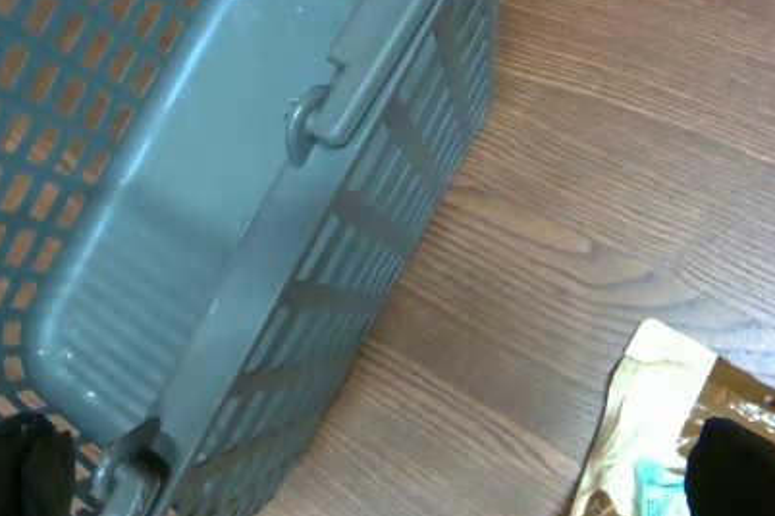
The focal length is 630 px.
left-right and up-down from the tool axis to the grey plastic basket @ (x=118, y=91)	left 0.170 m / down 0.033 m
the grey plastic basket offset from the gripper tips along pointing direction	0.364 m
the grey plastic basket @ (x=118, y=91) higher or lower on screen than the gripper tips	higher
